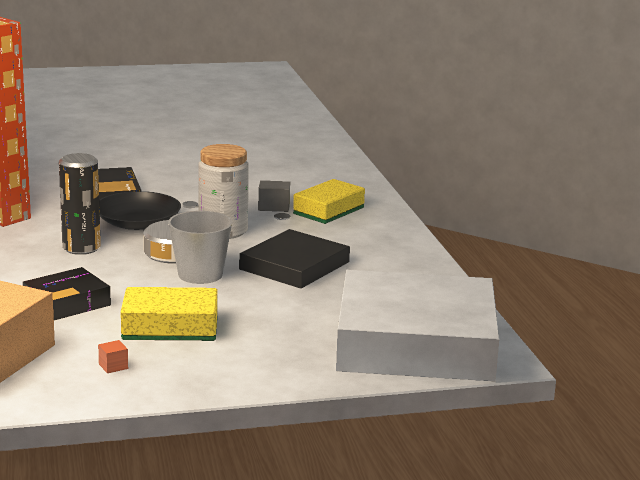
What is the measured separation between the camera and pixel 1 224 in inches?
75.71

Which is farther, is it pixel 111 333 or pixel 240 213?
pixel 240 213

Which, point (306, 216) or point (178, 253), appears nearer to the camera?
point (178, 253)

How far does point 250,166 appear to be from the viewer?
2.212 m

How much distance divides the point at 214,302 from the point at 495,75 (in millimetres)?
2495

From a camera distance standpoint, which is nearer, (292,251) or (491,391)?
(491,391)

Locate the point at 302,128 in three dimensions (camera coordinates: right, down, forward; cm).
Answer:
(-3.2, -20.5, 242.2)

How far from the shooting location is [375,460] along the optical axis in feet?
9.488

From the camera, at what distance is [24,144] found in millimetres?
1911

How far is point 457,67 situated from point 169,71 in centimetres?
145.0

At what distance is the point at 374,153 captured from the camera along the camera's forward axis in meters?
4.251

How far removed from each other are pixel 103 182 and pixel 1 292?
20.98 inches

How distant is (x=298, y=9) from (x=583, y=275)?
1.244 m

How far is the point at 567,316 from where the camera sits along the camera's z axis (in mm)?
3620

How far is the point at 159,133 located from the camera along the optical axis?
7.764ft

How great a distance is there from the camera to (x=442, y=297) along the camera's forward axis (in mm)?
1606

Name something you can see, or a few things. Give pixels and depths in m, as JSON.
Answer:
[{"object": "bowl", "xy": [137, 209], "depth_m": 1.991}, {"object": "box", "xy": [73, 291], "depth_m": 1.653}]

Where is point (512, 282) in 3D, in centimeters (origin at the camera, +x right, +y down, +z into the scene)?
(55.9, 12.3, 382.5)
